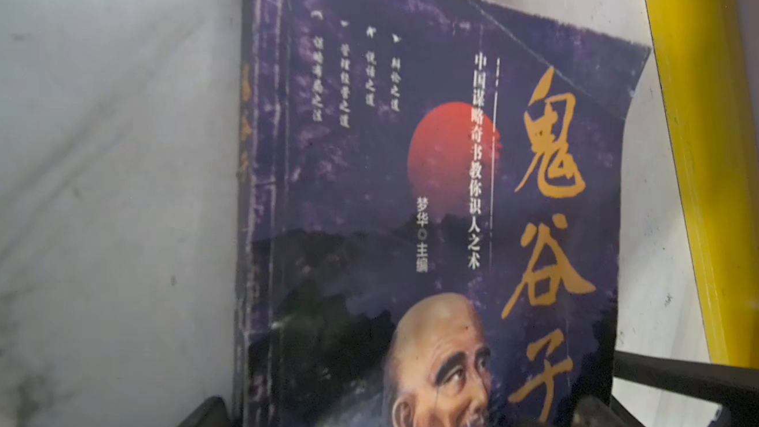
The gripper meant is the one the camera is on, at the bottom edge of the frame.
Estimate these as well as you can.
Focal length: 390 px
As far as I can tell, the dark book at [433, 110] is 121 mm from the camera.
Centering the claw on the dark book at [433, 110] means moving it 10 mm to the right and 56 mm up.
